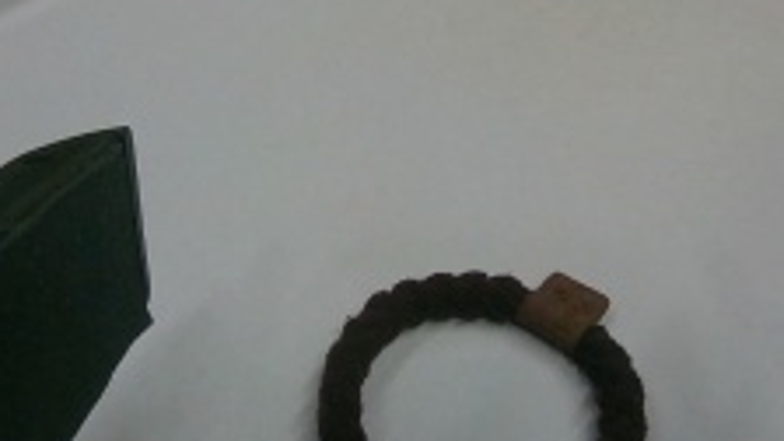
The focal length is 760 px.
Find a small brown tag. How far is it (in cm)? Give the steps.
Position in the image: (565, 306)
Edges: (534, 292), (586, 327)
Span in pixels = √((586 - 534)² + (327 - 292)²) = 63 px
True span ≈ 1.3 cm
Distance = focal length · true span / span in pixels = 760 · 1.3 / 63 = 15.7 cm
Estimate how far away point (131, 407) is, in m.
0.145
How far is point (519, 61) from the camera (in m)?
0.233
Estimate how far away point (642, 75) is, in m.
0.231
